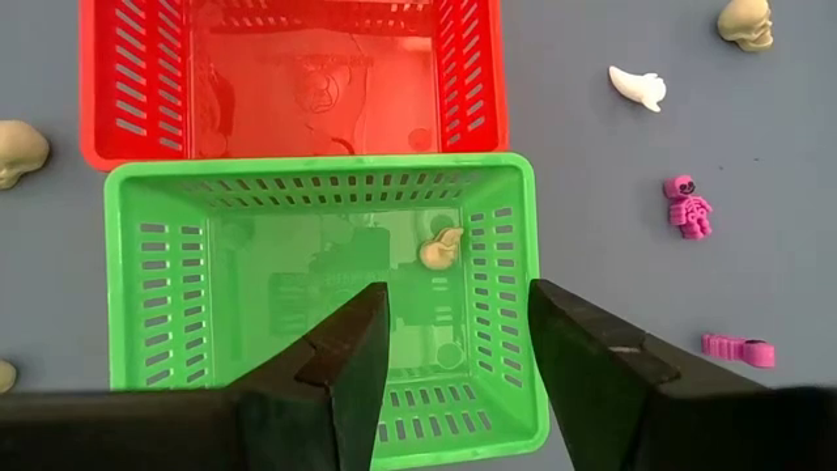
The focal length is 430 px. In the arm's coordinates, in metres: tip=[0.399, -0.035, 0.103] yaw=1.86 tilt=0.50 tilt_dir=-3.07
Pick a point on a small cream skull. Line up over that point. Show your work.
Small cream skull: pixel (24, 145)
Where the gripper would land: (413, 298)
Error right in the picture ≈ -0.169 m
Error up in the picture ≈ 0.065 m
Picture right, in the arm's axes = (cos(yaw), sin(yaw)) = (cos(1.86), sin(1.86)) = (-0.285, 0.958)
Picture up, in the arm's axes = (-sin(yaw), cos(yaw)) = (-0.958, -0.285)
Move = error right × picture right + error up × picture up = -0.169 × (-0.285, 0.958) + 0.065 × (-0.958, -0.285) = (-0.014, -0.180) m
Target = tip + move = (0.399, -0.035) + (-0.014, -0.180) = (0.385, -0.215) m
Distance to move = √((-0.014)² + (-0.180)²) = 0.181 m
Already lined up (within 0.02 m)? 0.181 ≥ 0.02, so no
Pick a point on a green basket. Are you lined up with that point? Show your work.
Green basket: pixel (251, 241)
Where the gripper would land: (413, 298)
Error right in the picture ≈ -0.077 m
Error up in the picture ≈ 0.027 m
Picture right, in the arm's axes = (cos(yaw), sin(yaw)) = (cos(1.86), sin(1.86)) = (-0.285, 0.958)
Picture up, in the arm's axes = (-sin(yaw), cos(yaw)) = (-0.958, -0.285)
Move = error right × picture right + error up × picture up = -0.077 × (-0.285, 0.958) + 0.027 × (-0.958, -0.285) = (-0.004, -0.081) m
Target = tip + move = (0.399, -0.035) + (-0.004, -0.081) = (0.395, -0.116) m
Distance to move = √((-0.004)² + (-0.081)²) = 0.081 m
Lined up (within 0.02 m)? 0.081 ≥ 0.02, so no
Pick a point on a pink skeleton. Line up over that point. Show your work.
Pink skeleton: pixel (689, 209)
Where the gripper would land: (413, 298)
Error right in the picture ≈ 0.148 m
Error up in the picture ≈ 0.047 m
Picture right, in the arm's axes = (cos(yaw), sin(yaw)) = (cos(1.86), sin(1.86)) = (-0.285, 0.958)
Picture up, in the arm's axes = (-sin(yaw), cos(yaw)) = (-0.958, -0.285)
Move = error right × picture right + error up × picture up = 0.148 × (-0.285, 0.958) + 0.047 × (-0.958, -0.285) = (-0.087, 0.128) m
Target = tip + move = (0.399, -0.035) + (-0.087, 0.128) = (0.312, 0.093) m
Distance to move = √((-0.087)² + 0.128²) = 0.155 m
Already lined up (within 0.02 m)? 0.155 ≥ 0.02, so no
